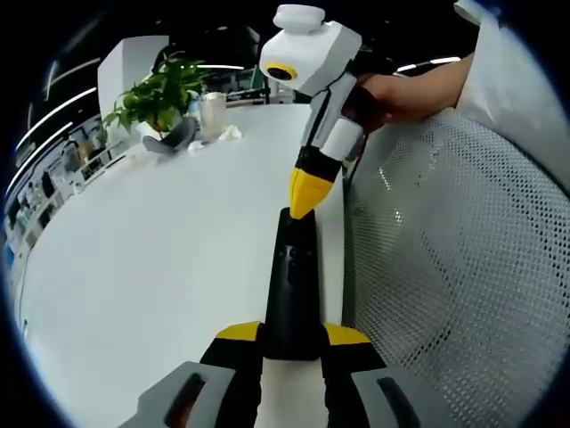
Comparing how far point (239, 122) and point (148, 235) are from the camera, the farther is point (239, 122).
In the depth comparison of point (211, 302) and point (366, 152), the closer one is point (211, 302).
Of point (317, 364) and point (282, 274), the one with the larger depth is point (282, 274).
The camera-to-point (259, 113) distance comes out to 32 in.
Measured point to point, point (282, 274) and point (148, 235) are 8 in apart.
